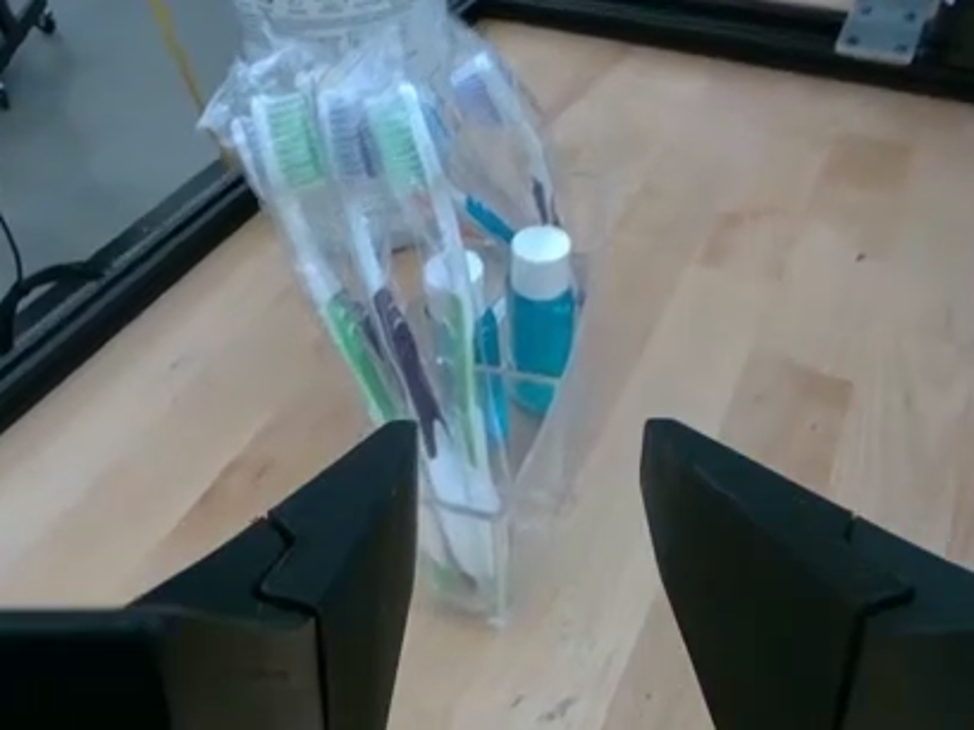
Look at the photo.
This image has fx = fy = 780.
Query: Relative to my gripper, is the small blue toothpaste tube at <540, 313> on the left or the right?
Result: Confirmed: right.
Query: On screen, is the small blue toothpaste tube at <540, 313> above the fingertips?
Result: Yes.
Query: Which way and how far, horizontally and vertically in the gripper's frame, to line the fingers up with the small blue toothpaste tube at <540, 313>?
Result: You'd move 0.9 in right and 2.0 in down.
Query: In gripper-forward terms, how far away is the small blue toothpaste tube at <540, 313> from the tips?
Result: Around 7.5 in forward.
